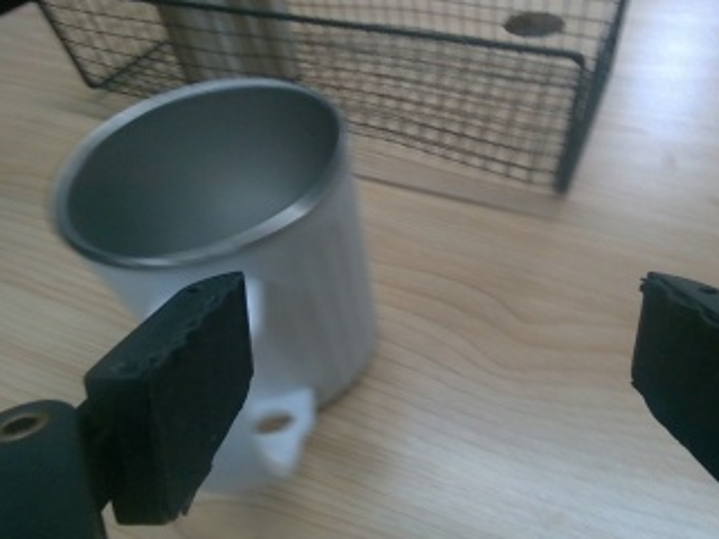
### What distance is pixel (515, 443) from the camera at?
About 17.9 cm

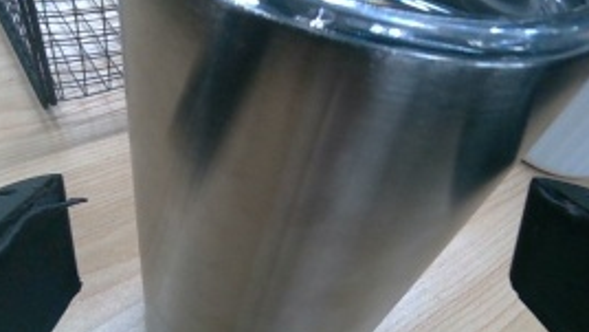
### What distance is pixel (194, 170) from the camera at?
About 8.4 cm

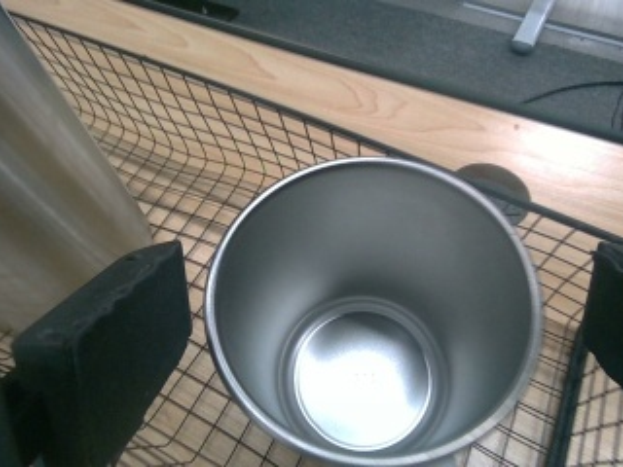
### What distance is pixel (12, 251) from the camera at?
About 17.3 cm

